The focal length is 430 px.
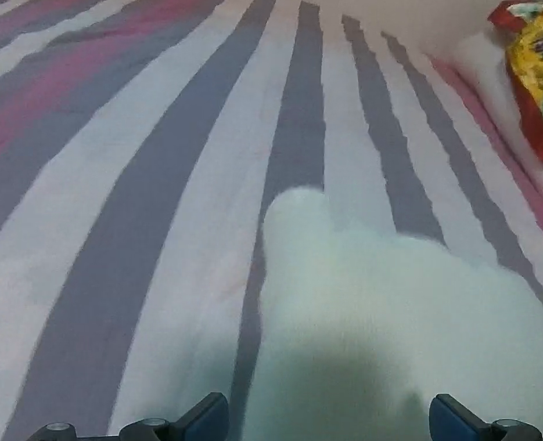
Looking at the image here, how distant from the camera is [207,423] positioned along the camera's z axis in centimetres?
11.7

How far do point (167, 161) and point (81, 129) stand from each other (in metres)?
0.084

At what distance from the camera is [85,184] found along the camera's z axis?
0.276 meters

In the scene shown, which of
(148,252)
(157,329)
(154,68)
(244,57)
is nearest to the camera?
(157,329)

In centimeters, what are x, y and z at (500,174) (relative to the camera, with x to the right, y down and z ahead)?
(29.0, -6.9, 50.2)

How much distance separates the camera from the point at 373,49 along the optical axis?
2.599 feet

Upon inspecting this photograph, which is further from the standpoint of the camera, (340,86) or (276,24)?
(276,24)

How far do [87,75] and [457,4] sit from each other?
2.949 feet

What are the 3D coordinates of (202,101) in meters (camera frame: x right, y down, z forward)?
(-0.069, -0.117, 0.411)

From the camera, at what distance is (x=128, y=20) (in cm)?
59.1

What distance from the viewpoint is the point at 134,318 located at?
0.211 meters

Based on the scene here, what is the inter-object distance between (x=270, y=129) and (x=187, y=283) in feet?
0.679

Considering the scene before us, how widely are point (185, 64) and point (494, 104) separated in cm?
51.0

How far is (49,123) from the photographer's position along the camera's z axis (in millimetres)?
322

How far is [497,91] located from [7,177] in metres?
0.717

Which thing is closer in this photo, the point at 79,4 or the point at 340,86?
the point at 340,86

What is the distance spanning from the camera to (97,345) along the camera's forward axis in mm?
193

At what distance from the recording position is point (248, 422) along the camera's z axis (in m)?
0.177

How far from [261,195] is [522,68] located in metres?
0.552

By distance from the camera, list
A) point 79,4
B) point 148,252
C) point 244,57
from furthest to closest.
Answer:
1. point 79,4
2. point 244,57
3. point 148,252

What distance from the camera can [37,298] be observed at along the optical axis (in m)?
0.202

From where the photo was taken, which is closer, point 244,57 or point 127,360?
point 127,360

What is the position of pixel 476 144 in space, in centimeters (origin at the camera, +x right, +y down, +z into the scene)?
(28.4, -11.8, 56.1)
